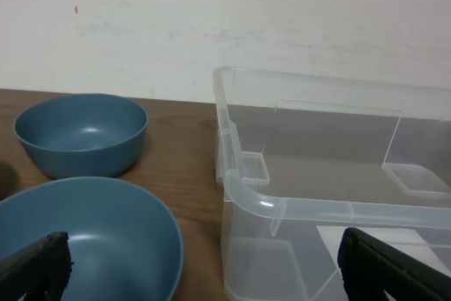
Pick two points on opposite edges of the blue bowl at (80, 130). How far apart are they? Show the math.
Real size ~ 15.2 cm
Edges: (18, 137), (144, 133)
Size in the image = sqrt((144 - 18)**2 + (137 - 133)**2) = 126 px
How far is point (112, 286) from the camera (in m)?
0.25
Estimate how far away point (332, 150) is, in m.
0.44
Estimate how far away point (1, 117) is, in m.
0.49
